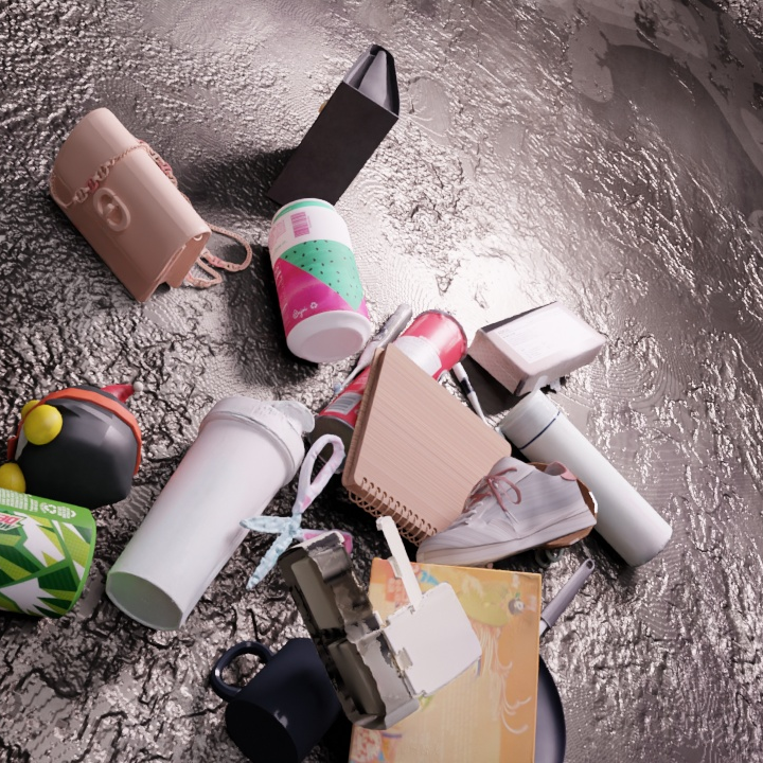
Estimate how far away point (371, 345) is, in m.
1.063
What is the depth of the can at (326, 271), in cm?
103.2
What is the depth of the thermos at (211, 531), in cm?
81.6
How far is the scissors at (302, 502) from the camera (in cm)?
84.9
